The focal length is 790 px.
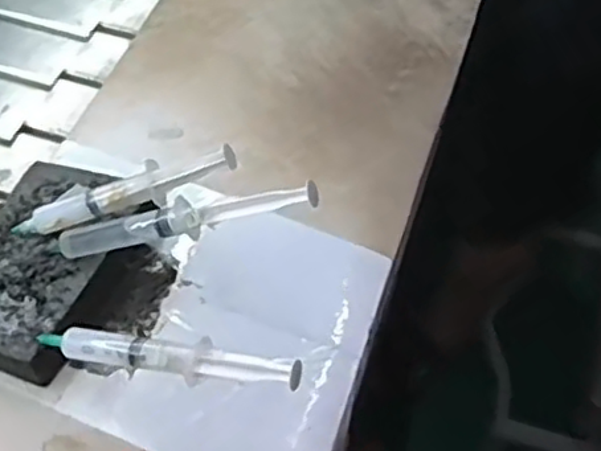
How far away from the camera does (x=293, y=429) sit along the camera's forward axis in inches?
18.38

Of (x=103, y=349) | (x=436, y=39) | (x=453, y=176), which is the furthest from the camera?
(x=453, y=176)

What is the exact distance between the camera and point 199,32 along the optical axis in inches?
25.29

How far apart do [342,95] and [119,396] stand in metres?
0.273

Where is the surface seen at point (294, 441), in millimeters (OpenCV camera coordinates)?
(-3, 125, 462)

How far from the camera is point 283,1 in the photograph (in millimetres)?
659

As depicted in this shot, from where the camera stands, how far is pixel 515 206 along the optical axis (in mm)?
913

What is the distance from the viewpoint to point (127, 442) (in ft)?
1.501

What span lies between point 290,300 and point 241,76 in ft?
0.643

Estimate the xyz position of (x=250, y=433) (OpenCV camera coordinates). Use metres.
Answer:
(-0.029, 0.121, 0.469)

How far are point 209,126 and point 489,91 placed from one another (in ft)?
1.269

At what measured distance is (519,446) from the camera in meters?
1.060

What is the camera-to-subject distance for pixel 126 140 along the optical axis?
0.581 m

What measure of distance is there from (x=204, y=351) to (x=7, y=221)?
16.8 cm

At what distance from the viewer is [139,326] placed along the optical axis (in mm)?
494

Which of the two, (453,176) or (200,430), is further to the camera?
(453,176)

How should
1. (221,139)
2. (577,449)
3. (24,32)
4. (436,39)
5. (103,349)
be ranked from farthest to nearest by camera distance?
1. (577,449)
2. (24,32)
3. (436,39)
4. (221,139)
5. (103,349)

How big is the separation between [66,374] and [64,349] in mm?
44

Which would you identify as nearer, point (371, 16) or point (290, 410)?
point (290, 410)

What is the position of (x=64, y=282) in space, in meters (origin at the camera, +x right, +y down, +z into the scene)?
(-0.137, 0.033, 0.473)

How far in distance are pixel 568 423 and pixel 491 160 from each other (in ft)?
1.576

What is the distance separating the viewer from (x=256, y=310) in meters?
0.502

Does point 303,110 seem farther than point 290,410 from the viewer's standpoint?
Yes
